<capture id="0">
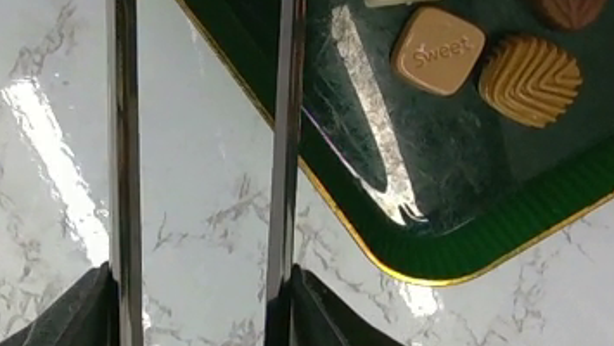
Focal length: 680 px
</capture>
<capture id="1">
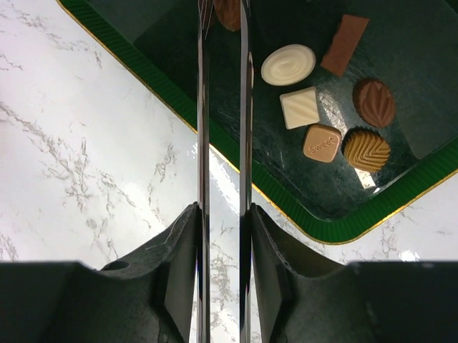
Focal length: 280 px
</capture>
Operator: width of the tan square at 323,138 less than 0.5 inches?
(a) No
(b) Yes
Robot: (a) No
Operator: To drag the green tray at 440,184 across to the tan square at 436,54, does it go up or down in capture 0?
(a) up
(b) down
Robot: (a) up
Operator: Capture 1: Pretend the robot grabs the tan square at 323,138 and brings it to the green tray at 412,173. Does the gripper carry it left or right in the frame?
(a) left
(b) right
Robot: (b) right
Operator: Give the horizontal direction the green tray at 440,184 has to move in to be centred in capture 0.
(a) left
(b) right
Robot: (a) left
